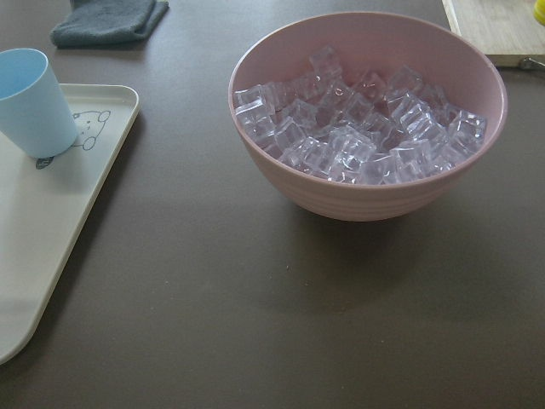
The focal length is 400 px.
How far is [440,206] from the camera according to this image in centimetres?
34.0

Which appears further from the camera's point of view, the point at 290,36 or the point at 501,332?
the point at 290,36

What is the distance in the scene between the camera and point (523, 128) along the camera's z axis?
1.265 ft

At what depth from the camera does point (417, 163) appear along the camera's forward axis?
0.897 feet

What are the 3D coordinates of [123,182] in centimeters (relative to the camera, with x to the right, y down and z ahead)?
(-14.3, -2.3, 37.9)

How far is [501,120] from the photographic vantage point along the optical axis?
0.26m

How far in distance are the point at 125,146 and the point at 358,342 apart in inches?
11.57

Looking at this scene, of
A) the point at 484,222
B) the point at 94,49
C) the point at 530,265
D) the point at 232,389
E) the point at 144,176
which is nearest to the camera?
the point at 232,389

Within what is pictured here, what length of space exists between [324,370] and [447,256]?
0.13 meters

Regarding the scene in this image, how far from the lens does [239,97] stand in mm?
299

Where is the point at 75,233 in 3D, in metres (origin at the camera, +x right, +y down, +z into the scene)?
(-0.169, 0.023, 0.338)

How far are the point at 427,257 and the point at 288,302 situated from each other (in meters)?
0.12

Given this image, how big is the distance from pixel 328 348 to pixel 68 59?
18.76 inches

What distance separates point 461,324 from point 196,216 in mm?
227

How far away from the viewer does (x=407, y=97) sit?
1.078ft

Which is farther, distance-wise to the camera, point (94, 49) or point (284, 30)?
point (94, 49)

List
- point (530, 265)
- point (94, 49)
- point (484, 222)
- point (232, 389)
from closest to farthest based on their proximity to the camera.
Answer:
point (232, 389)
point (530, 265)
point (484, 222)
point (94, 49)

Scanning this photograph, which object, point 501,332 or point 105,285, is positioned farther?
point 105,285

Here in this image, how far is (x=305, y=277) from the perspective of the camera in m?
0.31

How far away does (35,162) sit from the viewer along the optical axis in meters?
0.40

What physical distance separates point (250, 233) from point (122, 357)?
0.14m

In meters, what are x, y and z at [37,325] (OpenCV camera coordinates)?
(-0.178, 0.089, 0.298)

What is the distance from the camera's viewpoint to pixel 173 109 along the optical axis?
17.19 inches
